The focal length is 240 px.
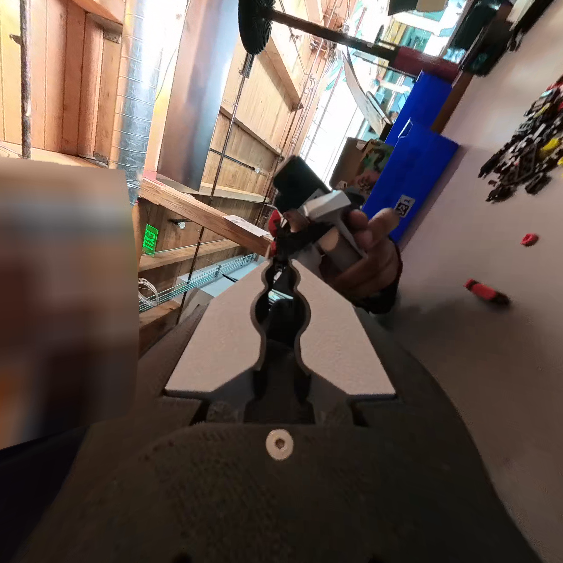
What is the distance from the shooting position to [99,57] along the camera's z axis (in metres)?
2.12

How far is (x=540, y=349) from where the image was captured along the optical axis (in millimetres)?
120

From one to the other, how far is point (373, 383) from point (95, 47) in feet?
10.84

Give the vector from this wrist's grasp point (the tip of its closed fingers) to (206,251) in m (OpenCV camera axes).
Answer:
(-1.564, -0.619, 4.780)

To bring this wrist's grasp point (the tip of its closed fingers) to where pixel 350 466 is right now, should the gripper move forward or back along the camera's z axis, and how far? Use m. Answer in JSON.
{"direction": "back", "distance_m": 0.106}

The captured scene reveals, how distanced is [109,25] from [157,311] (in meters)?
3.64

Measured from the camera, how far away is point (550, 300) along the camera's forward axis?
0.420ft

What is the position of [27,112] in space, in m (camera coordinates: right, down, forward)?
(-1.583, -1.052, 1.472)

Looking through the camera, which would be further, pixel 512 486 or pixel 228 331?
pixel 512 486

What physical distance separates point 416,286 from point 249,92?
16.941 feet

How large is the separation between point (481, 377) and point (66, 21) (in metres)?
3.26

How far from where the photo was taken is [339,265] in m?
0.25

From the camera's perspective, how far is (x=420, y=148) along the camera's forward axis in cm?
44.9

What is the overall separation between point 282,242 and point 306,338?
123mm

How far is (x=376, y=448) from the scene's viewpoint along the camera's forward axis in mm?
49

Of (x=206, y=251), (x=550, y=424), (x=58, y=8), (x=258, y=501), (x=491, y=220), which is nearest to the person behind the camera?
(x=258, y=501)

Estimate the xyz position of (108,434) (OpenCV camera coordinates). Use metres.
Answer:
(-0.040, 0.036, 0.055)

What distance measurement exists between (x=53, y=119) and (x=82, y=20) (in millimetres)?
819

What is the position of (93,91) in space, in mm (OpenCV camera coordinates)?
(-1757, -1771, 2206)

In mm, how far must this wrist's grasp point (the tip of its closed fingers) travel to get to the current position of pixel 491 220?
210

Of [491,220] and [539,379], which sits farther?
[491,220]

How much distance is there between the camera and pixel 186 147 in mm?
2394

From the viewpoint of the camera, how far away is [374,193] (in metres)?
0.50

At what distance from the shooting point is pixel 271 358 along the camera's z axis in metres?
0.33

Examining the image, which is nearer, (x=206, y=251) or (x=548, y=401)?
(x=548, y=401)

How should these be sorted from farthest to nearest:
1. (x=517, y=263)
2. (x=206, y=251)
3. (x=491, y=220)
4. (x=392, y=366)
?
(x=206, y=251), (x=491, y=220), (x=517, y=263), (x=392, y=366)

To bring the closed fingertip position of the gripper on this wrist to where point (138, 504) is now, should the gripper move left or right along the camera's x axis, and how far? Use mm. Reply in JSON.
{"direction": "left", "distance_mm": 25}
